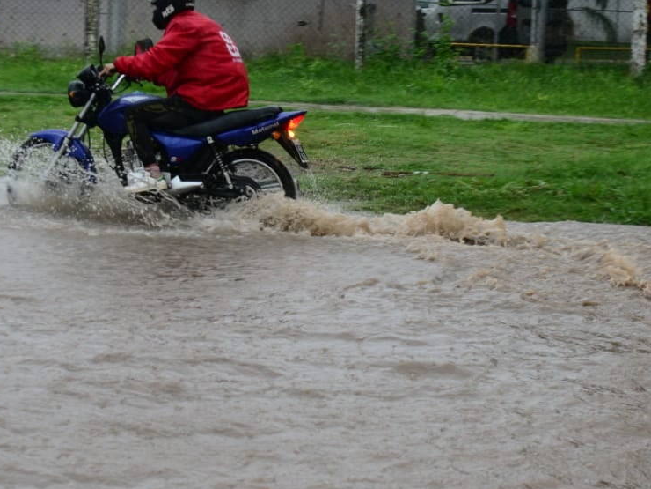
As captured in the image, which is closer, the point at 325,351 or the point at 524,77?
the point at 325,351

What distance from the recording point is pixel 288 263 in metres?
8.35

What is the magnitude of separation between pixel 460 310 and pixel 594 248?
5.92ft

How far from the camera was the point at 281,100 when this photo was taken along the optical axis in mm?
16974

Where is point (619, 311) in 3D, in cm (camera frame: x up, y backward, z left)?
(-33, -746, -146)

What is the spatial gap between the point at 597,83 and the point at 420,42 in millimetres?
4011

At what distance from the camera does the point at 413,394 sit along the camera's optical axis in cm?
575

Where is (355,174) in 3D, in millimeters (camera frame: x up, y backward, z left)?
(543, -11465, -234)

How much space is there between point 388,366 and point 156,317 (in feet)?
4.22

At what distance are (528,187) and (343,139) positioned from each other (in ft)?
8.95

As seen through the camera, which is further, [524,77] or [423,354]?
[524,77]

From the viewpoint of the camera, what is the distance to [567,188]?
35.8 ft

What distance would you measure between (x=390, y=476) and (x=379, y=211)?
5.40 m

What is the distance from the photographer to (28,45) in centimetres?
2214

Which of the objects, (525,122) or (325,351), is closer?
(325,351)

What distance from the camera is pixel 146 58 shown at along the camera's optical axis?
9383 mm

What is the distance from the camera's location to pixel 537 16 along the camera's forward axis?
84.3 feet

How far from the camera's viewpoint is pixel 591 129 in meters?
14.6

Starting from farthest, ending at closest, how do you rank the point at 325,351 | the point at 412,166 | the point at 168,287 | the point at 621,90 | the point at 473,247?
1. the point at 621,90
2. the point at 412,166
3. the point at 473,247
4. the point at 168,287
5. the point at 325,351

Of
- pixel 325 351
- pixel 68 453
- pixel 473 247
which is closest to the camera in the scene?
pixel 68 453

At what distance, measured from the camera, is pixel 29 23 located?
74.1 feet

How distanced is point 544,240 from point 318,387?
360 centimetres

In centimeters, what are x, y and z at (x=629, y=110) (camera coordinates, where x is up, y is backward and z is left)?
(152, -1698, -345)
